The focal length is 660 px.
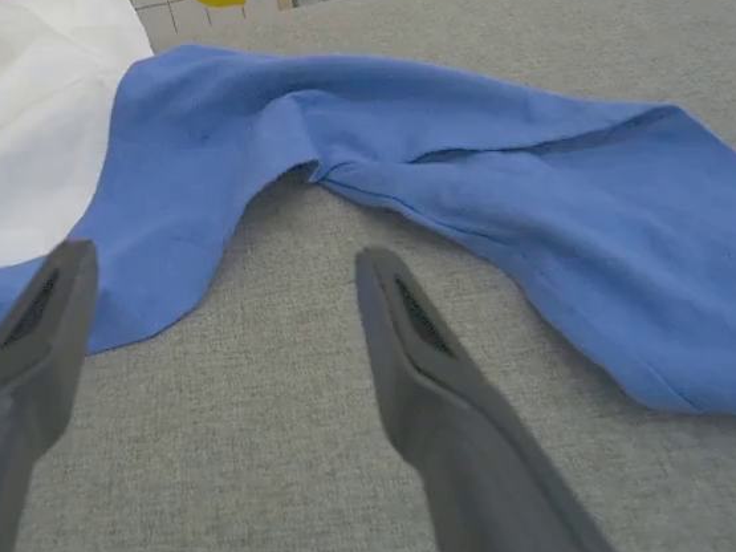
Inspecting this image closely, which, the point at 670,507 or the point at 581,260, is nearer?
the point at 670,507

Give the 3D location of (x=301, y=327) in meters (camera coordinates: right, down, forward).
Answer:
(-0.021, 0.016, 0.210)

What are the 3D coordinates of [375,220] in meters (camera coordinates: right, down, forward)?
(0.003, -0.020, 0.241)

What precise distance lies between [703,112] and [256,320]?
193 millimetres

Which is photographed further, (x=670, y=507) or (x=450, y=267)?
(x=450, y=267)

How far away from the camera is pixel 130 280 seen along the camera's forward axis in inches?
8.38

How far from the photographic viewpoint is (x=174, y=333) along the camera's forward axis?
0.688 ft

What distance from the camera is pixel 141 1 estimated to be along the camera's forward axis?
0.818 metres

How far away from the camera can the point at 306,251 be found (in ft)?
0.762

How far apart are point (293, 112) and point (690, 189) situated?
0.439 feet

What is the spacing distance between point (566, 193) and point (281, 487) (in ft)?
0.417

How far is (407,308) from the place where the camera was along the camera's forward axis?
9.8 centimetres

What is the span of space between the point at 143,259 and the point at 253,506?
90 mm

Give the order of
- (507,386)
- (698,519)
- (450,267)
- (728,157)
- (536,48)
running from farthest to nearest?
(536,48) → (728,157) → (450,267) → (507,386) → (698,519)

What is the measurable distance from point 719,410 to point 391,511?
0.082 m

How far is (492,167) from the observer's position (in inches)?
9.37

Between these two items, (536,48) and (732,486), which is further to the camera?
(536,48)

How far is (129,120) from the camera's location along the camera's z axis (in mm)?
248

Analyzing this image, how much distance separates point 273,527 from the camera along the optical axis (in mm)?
172

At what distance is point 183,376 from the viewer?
200 mm

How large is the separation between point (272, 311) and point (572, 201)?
0.326 feet

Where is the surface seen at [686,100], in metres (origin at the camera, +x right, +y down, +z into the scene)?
(0.123, -0.071, 0.289)

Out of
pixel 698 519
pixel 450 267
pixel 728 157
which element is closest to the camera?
pixel 698 519
